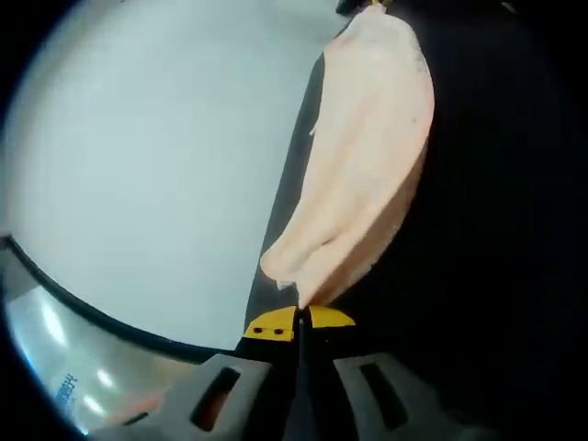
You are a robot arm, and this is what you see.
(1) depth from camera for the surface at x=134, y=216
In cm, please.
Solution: 43.8 cm.
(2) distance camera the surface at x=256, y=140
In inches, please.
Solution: 23.0 in from the camera.
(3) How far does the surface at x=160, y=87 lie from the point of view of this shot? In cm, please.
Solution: The surface at x=160, y=87 sits about 42.2 cm away.
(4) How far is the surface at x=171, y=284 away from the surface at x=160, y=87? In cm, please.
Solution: My estimate is 66.7 cm.
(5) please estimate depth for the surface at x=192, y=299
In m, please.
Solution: 0.512 m from the camera.
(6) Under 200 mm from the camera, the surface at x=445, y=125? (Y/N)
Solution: Y
